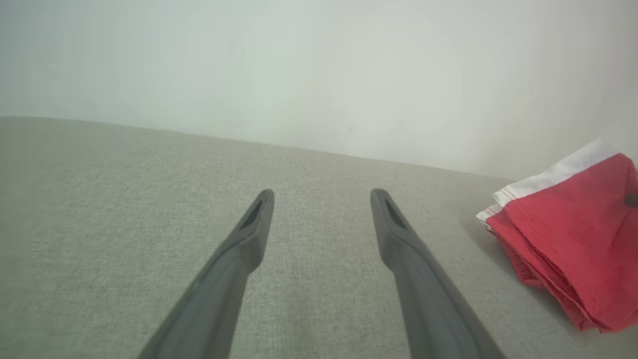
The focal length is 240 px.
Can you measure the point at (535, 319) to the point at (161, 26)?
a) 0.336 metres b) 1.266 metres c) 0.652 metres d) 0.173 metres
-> c
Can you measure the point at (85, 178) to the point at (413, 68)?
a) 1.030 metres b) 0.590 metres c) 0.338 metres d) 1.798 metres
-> b
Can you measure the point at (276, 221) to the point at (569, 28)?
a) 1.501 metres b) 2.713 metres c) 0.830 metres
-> c
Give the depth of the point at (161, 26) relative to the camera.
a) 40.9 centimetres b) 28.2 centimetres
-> a
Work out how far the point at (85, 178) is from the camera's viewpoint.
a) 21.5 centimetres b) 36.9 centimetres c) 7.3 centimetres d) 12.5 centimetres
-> a
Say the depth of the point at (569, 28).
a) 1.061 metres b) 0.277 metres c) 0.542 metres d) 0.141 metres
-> c
